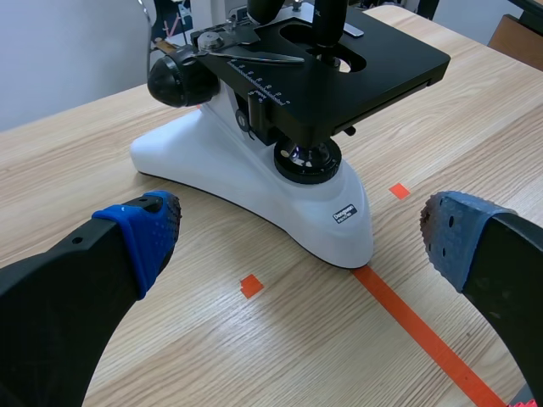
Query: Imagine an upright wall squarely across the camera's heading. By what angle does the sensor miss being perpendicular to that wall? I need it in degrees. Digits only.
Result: 39
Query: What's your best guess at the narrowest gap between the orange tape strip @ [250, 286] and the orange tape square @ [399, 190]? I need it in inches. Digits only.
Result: 7.7
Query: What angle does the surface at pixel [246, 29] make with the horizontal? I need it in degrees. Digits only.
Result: 0
